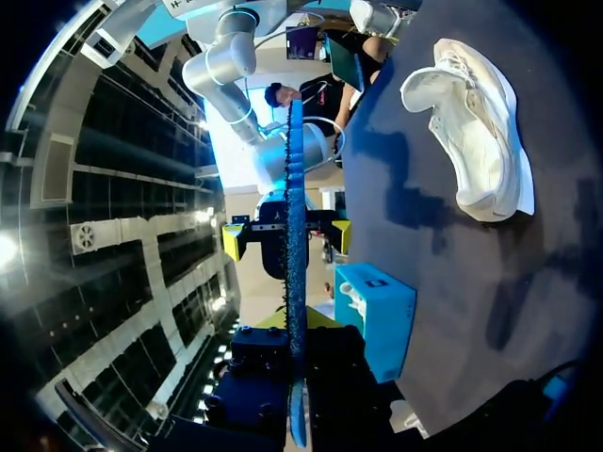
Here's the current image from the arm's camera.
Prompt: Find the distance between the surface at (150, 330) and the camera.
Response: 3064mm

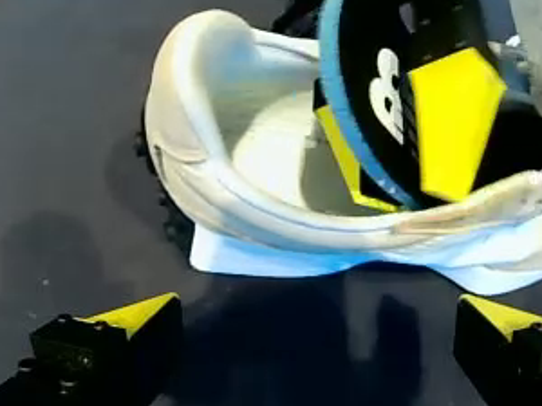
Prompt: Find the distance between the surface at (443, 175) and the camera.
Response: 98mm

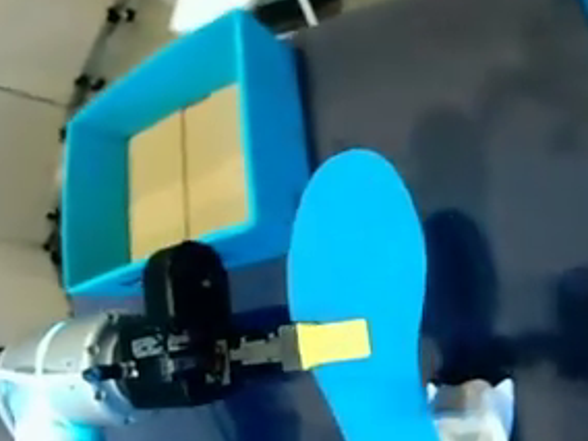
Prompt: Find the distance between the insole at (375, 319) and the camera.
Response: 247mm

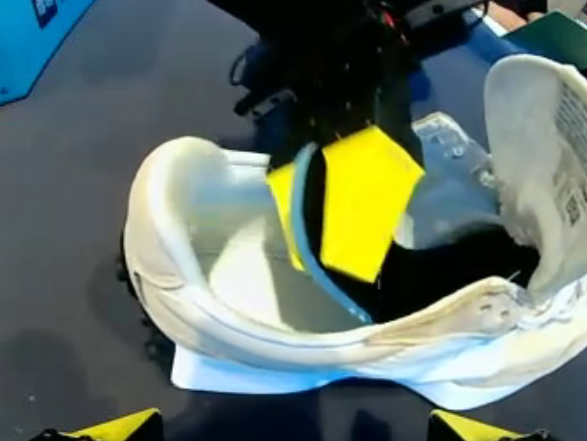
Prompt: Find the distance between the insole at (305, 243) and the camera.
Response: 115mm

